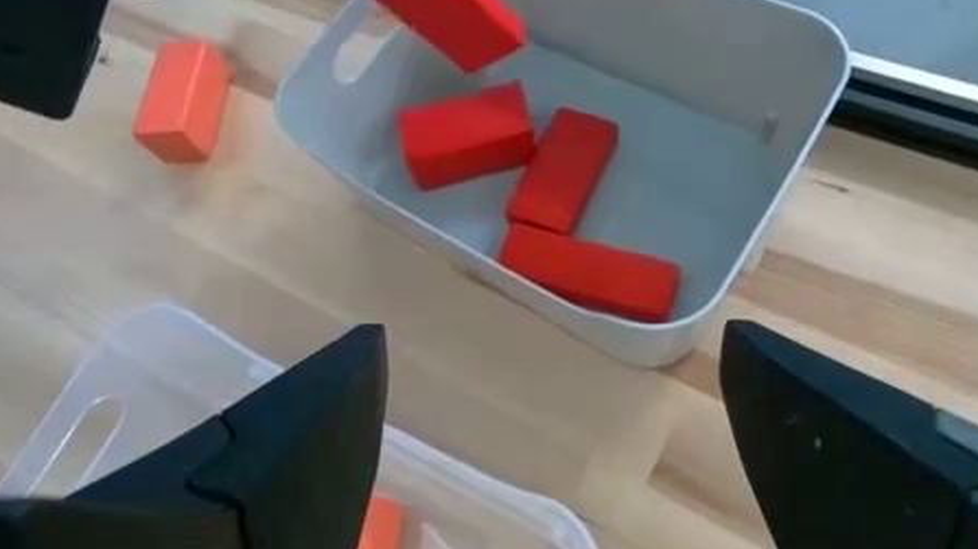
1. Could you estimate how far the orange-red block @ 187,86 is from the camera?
around 39 centimeters
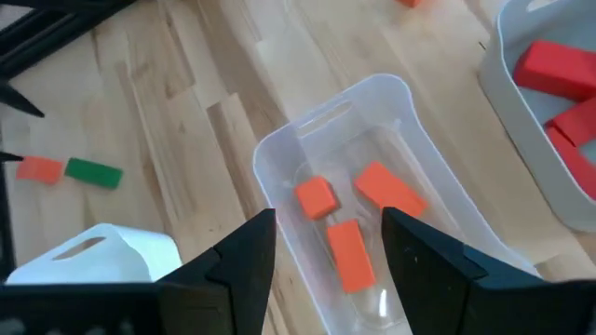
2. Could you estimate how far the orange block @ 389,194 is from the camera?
around 27 centimeters
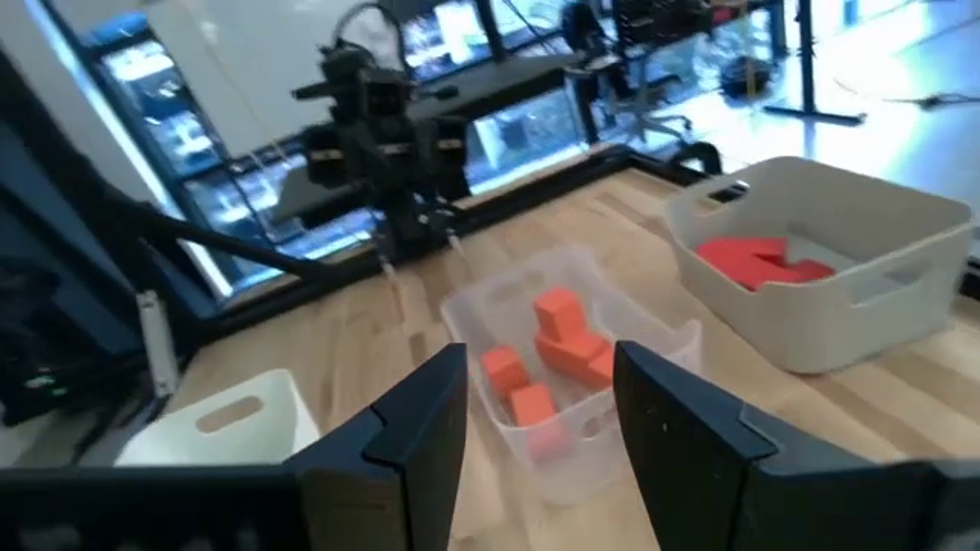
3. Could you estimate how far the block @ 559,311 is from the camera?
around 39 centimeters
